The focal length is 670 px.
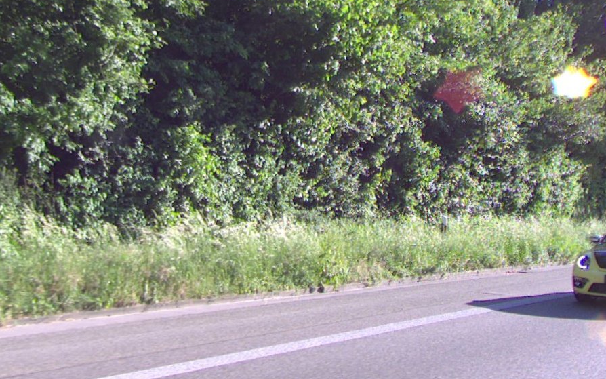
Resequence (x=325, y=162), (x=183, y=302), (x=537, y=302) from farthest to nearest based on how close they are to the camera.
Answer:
(x=325, y=162)
(x=537, y=302)
(x=183, y=302)

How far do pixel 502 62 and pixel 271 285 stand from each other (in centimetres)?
1929

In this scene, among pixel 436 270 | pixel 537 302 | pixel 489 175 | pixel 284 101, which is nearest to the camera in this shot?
pixel 537 302

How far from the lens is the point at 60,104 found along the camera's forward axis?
38.7 ft

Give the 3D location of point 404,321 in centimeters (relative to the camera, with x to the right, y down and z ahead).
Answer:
(131, 170, 946)

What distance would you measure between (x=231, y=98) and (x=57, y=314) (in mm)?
8628

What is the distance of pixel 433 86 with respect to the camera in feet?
81.5

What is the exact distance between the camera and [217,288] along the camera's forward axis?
1093cm

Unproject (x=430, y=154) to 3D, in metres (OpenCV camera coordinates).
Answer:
(3.76, -1.02, 21.89)

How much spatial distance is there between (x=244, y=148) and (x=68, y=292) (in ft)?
29.0

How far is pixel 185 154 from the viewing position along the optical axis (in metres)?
14.2

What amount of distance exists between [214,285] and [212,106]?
605cm

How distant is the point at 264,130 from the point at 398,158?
632 centimetres

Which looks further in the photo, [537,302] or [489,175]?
[489,175]

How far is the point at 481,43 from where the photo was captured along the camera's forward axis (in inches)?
1070

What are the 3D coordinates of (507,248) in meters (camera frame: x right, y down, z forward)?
(5.25, 1.52, 19.27)

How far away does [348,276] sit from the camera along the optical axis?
13.7 meters

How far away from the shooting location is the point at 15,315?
26.3 ft

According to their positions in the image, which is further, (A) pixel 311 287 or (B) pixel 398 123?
(B) pixel 398 123

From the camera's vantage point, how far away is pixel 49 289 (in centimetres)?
871

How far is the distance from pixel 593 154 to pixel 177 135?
25.8 m

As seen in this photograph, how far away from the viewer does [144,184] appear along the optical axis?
13.4 metres

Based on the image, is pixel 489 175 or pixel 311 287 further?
pixel 489 175
